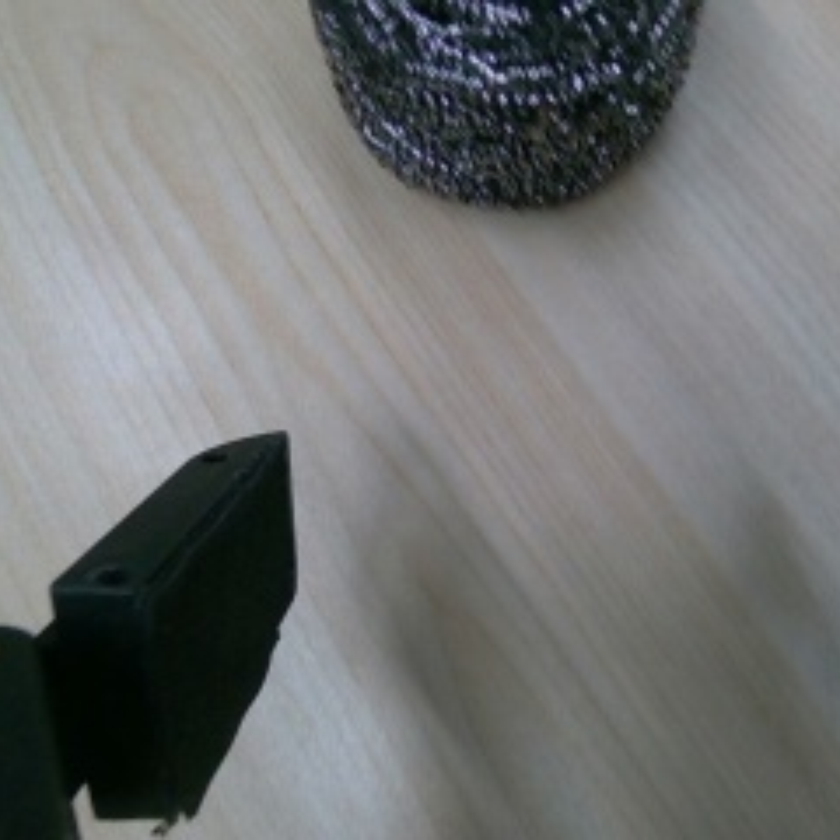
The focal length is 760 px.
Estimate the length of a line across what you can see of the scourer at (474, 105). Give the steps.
Physical size ≈ 5.0 cm
Edges: (344, 105), (670, 105)
Apparent size = 670 - 344 = 326 px
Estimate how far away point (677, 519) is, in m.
0.12
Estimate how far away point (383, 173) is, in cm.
13.3
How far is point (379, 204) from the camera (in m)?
0.13
